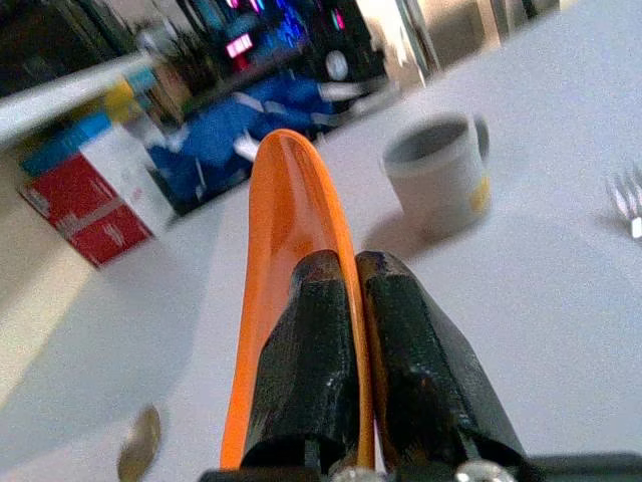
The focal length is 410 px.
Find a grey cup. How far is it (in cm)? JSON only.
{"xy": [436, 170], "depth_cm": 30.6}
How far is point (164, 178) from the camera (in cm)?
89.0
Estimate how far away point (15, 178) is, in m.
0.767
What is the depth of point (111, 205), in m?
0.771
